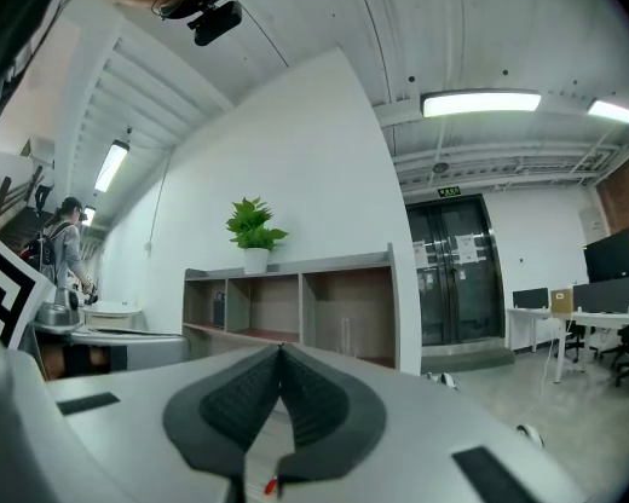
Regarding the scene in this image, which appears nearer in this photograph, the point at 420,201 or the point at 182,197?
the point at 182,197

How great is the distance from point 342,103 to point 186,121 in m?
1.633

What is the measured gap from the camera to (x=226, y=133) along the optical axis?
1.090m

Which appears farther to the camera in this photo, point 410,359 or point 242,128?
point 242,128

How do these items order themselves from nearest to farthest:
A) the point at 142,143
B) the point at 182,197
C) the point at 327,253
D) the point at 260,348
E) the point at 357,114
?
the point at 260,348, the point at 327,253, the point at 357,114, the point at 182,197, the point at 142,143

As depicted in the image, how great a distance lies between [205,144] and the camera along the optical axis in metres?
1.196

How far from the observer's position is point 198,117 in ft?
4.421

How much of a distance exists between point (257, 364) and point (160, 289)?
1.458 metres

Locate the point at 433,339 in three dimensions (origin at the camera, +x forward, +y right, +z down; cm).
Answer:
(256.1, 194.7, 137.0)

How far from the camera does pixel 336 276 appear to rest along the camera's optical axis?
609 mm

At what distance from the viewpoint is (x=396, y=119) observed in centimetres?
142.6

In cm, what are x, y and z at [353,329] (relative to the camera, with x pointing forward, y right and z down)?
(55.5, 12.9, 24.6)

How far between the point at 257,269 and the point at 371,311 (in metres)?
0.412

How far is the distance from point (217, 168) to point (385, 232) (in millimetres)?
1072

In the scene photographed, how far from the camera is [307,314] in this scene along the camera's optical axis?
523mm

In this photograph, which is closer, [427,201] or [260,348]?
[260,348]

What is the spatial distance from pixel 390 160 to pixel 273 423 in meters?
1.039

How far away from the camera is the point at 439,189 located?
7.505ft

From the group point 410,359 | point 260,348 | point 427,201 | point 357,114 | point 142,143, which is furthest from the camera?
point 427,201

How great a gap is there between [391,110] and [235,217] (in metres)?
1.790

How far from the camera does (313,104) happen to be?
0.827 m

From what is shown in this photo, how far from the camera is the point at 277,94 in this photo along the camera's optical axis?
0.978 meters

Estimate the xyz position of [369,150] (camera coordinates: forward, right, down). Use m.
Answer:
(0.662, 0.222, -0.391)
